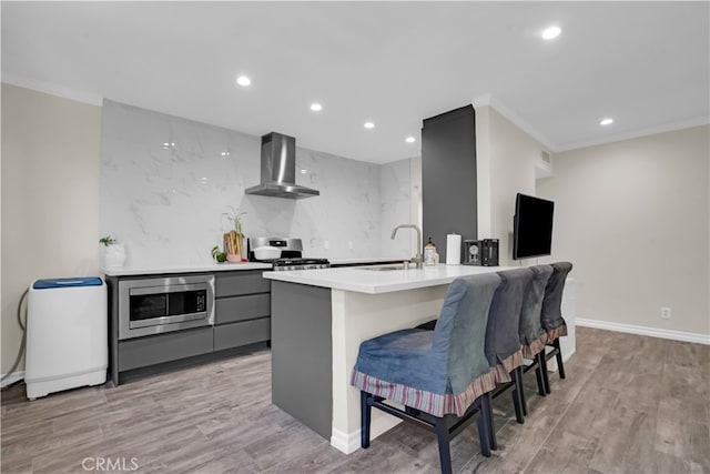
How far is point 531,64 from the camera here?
2629mm

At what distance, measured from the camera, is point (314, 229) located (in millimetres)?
4863

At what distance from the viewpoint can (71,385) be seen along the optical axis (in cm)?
252

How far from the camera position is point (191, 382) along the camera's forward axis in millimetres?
2721

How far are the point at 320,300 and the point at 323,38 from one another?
1.72m

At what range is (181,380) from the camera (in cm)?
277

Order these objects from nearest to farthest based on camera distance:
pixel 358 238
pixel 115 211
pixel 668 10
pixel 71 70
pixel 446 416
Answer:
pixel 446 416 → pixel 668 10 → pixel 71 70 → pixel 115 211 → pixel 358 238

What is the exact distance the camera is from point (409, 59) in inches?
100.0

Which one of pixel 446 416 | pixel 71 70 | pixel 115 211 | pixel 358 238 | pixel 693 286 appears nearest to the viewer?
pixel 446 416

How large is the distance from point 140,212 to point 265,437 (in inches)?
100

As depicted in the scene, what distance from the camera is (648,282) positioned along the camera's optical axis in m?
4.15

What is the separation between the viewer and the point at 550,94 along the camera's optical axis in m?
3.17

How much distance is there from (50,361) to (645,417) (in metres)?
3.98

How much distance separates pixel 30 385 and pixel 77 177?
169cm

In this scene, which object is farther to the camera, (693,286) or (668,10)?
(693,286)

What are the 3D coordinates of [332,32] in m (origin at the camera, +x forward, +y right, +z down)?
(2.23, -0.15, -1.33)

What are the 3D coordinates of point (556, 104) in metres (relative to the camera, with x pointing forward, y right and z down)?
(3.39, 1.99, -1.31)

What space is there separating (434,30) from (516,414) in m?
2.45

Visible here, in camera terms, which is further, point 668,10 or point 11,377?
point 11,377

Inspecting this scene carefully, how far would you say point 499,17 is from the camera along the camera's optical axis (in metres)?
2.09

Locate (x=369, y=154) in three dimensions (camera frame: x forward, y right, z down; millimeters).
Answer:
(5246, 229, -1256)

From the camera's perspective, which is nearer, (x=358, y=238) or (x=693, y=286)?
(x=693, y=286)

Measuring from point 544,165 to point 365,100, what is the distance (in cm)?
269
